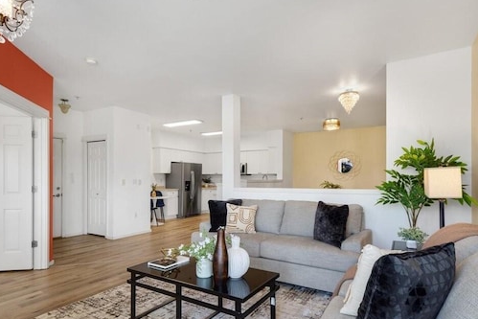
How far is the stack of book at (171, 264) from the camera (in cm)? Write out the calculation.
Edges: (147, 266), (189, 260)
Real size ≈ 37.0 cm
Size in pixels = √((189 − 147)² + (266 − 260)²) = 42 px
Focal length ≈ 280 px
Distance from the camera = focal length × real size / size in pixels = 280 × 37.0 / 42 = 246.7 cm
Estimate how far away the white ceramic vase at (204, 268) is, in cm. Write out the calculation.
Edges: (203, 257), (203, 278)
Real size ≈ 16.0 cm
Size in pixels = 278 − 257 = 21 px
Distance from the camera = focal length × real size / size in pixels = 280 × 16.0 / 21 = 213.3 cm
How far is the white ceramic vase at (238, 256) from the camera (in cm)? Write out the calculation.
Edges: (236, 234), (237, 279)
Real size ≈ 33.7 cm
Size in pixels = √((237 − 236)² + (279 − 234)²) = 45 px
Distance from the camera = focal length × real size / size in pixels = 280 × 33.7 / 45 = 209.7 cm
